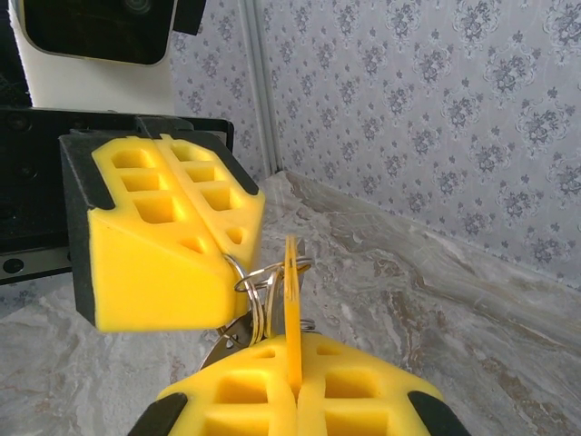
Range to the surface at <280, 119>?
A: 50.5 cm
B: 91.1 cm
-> B
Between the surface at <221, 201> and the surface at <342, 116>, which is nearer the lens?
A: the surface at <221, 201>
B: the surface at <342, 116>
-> A
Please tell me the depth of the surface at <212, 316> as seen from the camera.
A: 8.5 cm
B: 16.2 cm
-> A
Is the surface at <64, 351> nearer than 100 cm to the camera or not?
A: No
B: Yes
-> B
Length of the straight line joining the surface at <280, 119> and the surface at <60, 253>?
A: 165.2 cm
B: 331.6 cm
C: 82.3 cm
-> C
